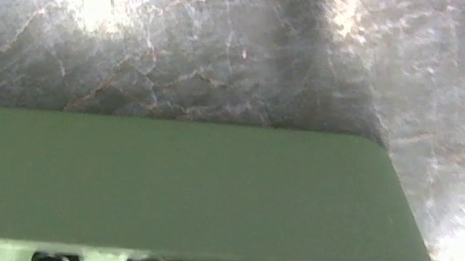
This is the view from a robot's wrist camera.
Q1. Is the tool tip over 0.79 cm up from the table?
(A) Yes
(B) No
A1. A

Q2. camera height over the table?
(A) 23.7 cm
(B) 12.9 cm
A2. B

